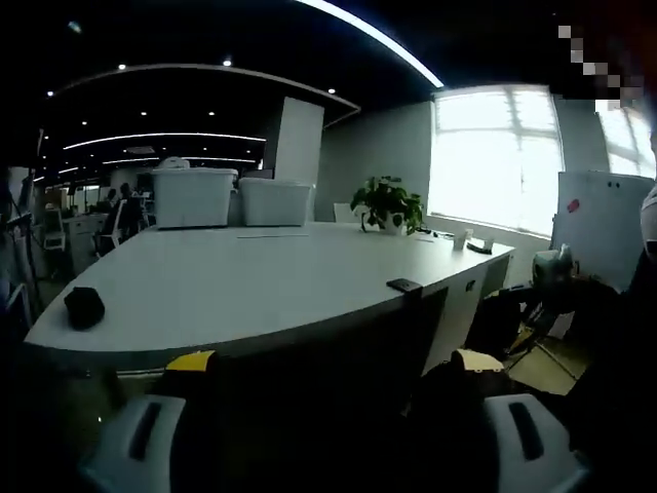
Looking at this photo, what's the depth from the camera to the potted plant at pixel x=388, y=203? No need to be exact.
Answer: 113 cm
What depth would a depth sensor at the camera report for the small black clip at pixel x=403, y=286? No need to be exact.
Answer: 36 cm
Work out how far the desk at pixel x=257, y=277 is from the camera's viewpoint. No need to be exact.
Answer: 36 cm
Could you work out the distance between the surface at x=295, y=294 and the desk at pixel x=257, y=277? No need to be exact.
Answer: 9 cm
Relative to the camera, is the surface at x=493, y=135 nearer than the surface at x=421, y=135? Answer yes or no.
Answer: Yes
